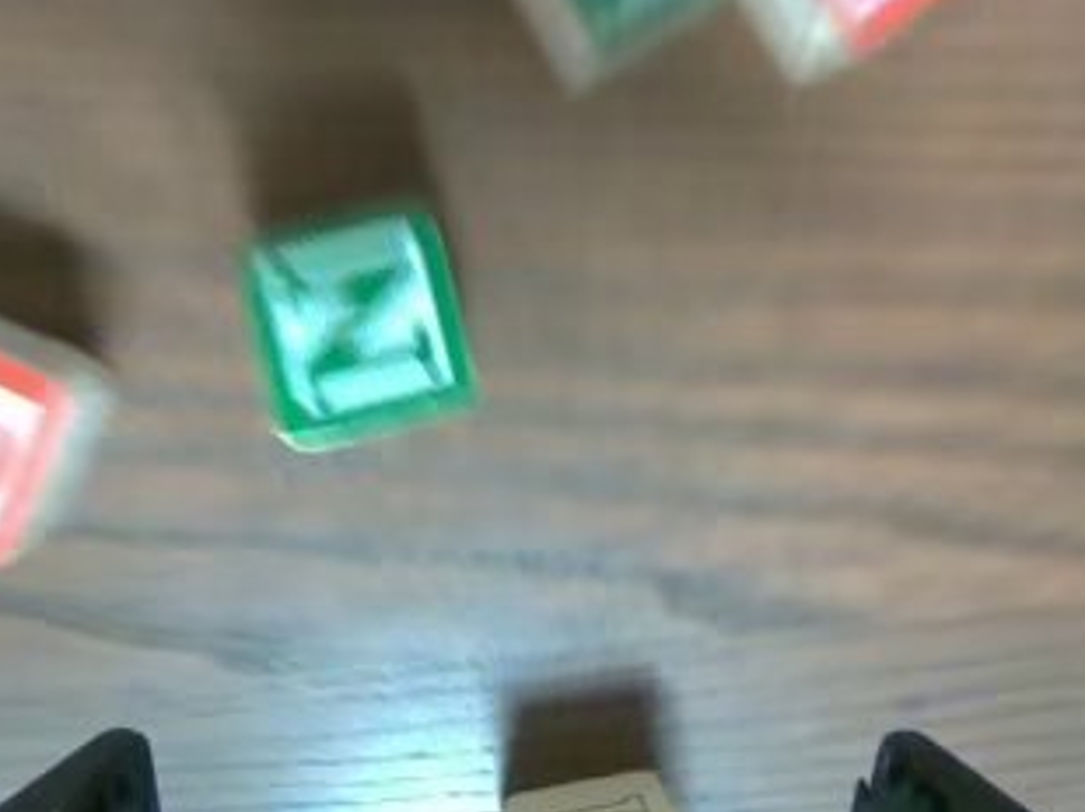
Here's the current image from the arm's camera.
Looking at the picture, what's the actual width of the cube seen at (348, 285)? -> approx. 2.9 centimeters
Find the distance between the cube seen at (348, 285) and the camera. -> approx. 16.5 centimeters
